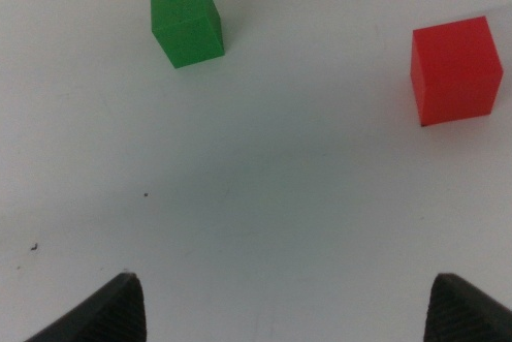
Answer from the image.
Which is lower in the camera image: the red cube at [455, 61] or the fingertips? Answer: the fingertips
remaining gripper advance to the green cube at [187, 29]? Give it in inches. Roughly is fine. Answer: 13 in
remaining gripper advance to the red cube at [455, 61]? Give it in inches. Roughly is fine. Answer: 9 in
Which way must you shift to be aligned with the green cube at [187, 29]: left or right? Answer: left
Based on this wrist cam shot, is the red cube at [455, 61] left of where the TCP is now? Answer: no
